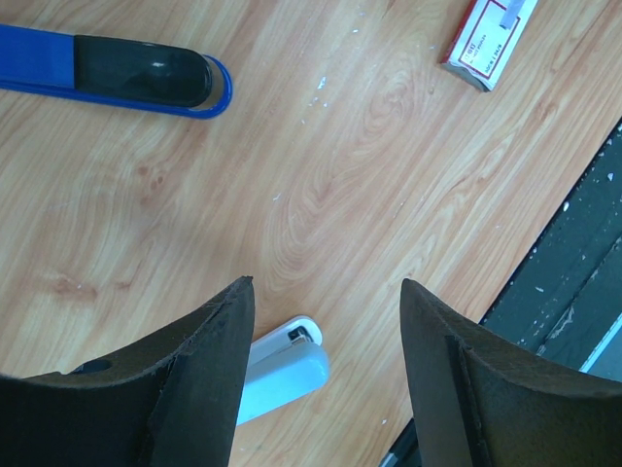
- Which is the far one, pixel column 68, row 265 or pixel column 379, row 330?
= pixel column 379, row 330
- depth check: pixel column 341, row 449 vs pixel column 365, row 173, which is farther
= pixel column 341, row 449
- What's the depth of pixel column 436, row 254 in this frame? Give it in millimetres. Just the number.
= 319
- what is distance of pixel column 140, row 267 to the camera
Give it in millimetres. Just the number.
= 283
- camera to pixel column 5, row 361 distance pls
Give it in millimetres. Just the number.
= 284
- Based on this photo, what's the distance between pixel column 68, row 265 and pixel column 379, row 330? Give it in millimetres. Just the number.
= 223
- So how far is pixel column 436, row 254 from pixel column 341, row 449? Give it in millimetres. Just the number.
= 185
